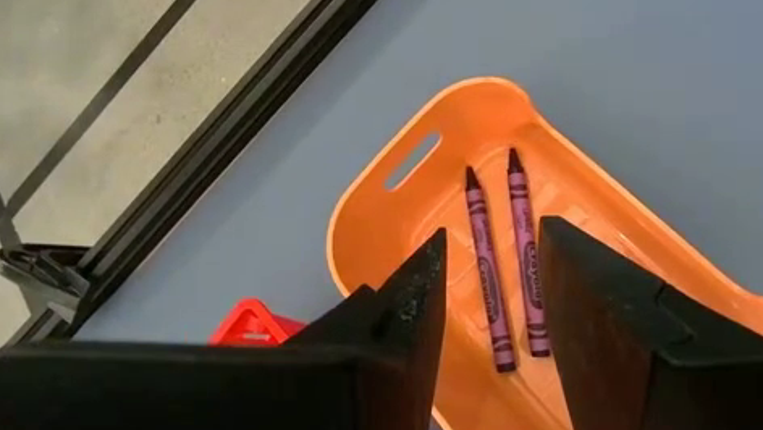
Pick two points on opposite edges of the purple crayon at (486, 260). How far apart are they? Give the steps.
Real size: about 9.0 cm
Edges: (470, 168), (506, 370)
Size in pixels = sqrt((506 - 470)^2 + (370 - 168)^2) = 205 px
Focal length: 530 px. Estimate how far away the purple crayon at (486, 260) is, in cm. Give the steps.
Distance from the camera = focal length * real size / size in pixels = 530 * 9.0 / 205 = 23.3 cm
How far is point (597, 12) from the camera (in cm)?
25.7
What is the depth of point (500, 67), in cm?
26.8
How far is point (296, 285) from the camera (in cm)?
27.9
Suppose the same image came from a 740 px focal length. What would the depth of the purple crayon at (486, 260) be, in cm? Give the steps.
Distance from the camera = focal length * real size / size in pixels = 740 * 9.0 / 205 = 32.5 cm
